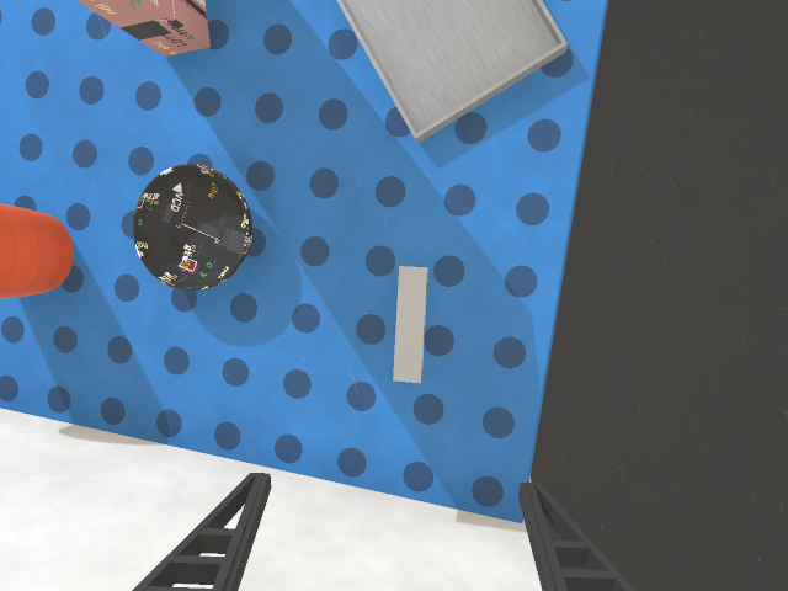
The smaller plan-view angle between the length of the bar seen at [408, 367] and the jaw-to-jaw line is 89°.
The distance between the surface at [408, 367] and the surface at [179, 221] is 21 centimetres.
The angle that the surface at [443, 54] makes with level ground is 0°.
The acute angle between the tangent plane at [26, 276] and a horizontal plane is 88°.
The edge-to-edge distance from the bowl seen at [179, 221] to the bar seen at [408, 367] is 11 centimetres.
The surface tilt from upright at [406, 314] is 90°.
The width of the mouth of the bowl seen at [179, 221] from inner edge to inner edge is 9 centimetres.
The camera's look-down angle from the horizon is 79°.
